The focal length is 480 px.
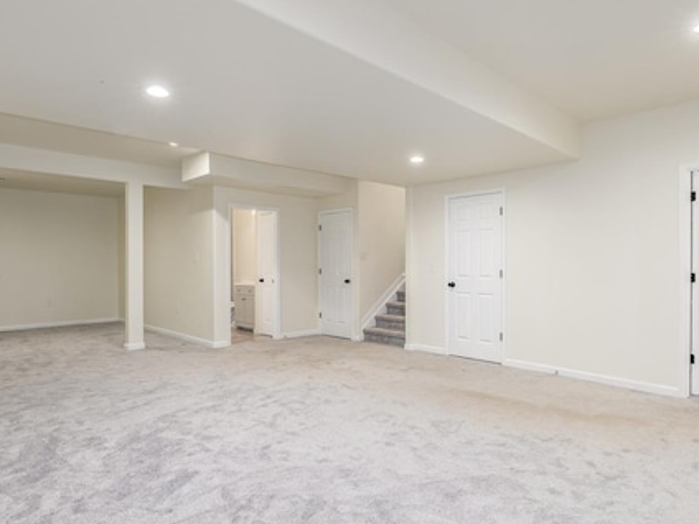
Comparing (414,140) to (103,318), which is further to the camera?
(103,318)

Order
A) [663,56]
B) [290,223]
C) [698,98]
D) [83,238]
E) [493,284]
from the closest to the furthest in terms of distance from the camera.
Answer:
[663,56] → [698,98] → [493,284] → [290,223] → [83,238]

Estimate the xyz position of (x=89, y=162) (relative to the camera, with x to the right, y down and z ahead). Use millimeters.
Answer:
(-3261, -1265, 6459)

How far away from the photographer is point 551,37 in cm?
291

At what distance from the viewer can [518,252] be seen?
17.2 ft

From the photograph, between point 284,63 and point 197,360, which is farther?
point 197,360

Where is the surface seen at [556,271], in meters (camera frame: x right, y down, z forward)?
(2.18, 0.09, 4.91)

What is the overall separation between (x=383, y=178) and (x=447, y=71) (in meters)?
2.96

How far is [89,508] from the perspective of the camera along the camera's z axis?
243 centimetres

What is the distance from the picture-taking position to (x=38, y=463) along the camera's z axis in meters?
2.98

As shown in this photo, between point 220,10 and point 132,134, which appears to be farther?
point 132,134

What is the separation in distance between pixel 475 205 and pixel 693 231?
2.32 meters

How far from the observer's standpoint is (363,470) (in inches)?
108

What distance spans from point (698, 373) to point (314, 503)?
363 cm

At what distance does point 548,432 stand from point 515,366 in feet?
6.74

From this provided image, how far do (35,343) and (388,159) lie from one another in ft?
18.9

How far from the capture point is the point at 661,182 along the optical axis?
13.5ft

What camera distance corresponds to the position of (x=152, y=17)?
219cm

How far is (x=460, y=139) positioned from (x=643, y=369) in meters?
2.68

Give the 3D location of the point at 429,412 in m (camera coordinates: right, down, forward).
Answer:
(0.64, 1.18, 3.74)

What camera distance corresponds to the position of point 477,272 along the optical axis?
224 inches

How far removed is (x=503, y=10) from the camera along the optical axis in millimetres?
2634

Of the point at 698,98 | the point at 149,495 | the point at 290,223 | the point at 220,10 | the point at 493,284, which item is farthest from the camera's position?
the point at 290,223
